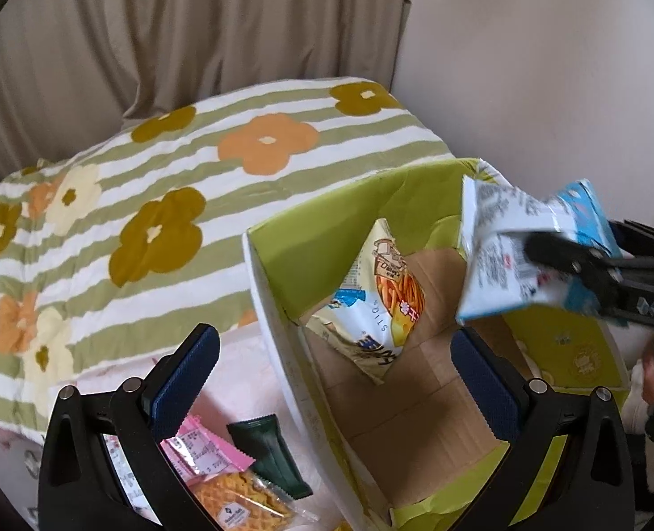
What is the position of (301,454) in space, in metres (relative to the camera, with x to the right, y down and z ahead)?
(-0.026, 0.182, 0.217)

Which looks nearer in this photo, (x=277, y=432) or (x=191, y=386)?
(x=191, y=386)

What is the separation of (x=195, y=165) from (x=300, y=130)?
317 mm

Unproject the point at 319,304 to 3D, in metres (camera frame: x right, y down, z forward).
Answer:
(-0.008, 0.040, 0.275)

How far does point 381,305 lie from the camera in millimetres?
205

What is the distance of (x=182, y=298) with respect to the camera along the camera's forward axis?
473 millimetres

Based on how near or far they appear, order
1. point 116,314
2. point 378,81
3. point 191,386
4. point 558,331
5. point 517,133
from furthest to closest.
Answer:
1. point 378,81
2. point 517,133
3. point 116,314
4. point 558,331
5. point 191,386

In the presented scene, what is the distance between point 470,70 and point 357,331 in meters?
0.908

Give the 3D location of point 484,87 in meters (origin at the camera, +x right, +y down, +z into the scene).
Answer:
(0.490, -0.551, 0.615)

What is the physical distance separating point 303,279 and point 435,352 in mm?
153

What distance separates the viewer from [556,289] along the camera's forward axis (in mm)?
118

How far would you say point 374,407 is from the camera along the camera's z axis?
0.759 feet

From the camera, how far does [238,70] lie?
0.818 m

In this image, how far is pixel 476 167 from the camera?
241 millimetres

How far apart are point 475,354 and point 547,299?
0.086m

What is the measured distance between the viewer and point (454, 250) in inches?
12.31

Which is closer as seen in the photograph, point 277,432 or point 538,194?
point 277,432

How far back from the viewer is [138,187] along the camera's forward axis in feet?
2.042

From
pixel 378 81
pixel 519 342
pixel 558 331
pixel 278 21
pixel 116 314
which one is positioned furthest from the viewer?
pixel 378 81

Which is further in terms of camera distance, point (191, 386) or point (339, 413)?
point (339, 413)

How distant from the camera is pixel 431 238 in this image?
30.4 centimetres

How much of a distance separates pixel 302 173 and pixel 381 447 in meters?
0.599

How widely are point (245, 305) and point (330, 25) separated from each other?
104.0 cm
